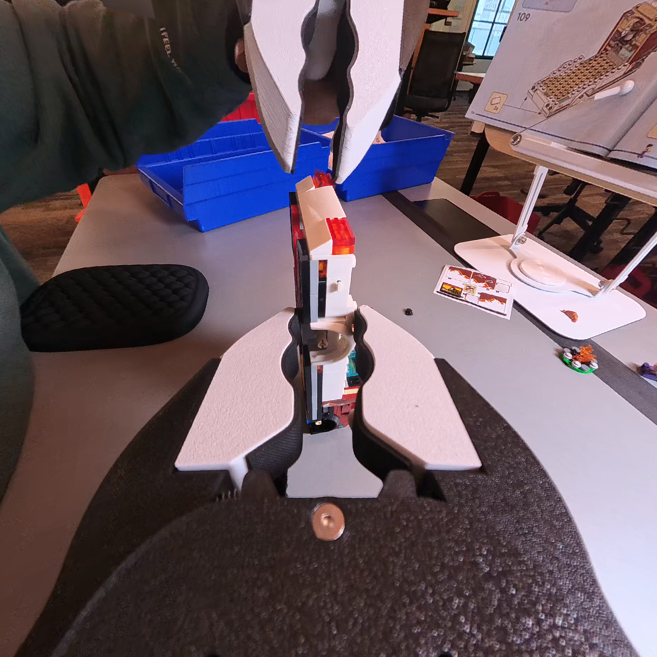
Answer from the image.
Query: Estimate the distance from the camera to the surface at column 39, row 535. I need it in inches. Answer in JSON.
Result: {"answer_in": 7.0}
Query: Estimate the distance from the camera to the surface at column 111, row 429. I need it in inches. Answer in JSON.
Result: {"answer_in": 8.9}
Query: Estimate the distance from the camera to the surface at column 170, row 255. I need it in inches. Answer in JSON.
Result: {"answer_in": 15.8}
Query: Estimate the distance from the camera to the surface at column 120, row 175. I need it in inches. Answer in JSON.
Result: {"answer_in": 23.5}
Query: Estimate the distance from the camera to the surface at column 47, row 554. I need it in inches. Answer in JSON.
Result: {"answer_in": 6.8}
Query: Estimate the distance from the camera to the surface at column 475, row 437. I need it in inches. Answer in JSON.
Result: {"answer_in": 2.7}
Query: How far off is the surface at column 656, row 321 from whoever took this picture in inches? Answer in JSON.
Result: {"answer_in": 14.2}
